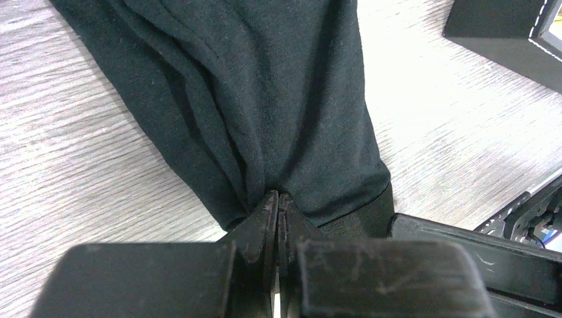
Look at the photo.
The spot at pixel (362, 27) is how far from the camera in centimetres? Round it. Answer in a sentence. As far as I can tell, the spot at pixel (362, 27) is 14 centimetres from the camera.
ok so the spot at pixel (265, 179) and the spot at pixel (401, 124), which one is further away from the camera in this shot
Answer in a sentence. In this photo, of the spot at pixel (265, 179) and the spot at pixel (401, 124), the more distant one is the spot at pixel (401, 124).
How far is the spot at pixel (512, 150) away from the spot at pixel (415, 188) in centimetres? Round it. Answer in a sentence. The distance of the spot at pixel (512, 150) from the spot at pixel (415, 188) is about 14 centimetres.
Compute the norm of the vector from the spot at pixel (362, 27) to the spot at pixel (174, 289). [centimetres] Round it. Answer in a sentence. Taking depth into account, the spot at pixel (362, 27) and the spot at pixel (174, 289) are 14 centimetres apart.
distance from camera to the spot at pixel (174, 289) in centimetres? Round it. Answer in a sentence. The depth of the spot at pixel (174, 289) is 3 centimetres.
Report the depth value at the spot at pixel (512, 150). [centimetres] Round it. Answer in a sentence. The camera sees the spot at pixel (512, 150) at a depth of 27 centimetres.
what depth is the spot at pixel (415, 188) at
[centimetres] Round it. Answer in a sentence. The distance between the lens and the spot at pixel (415, 188) is 22 centimetres.
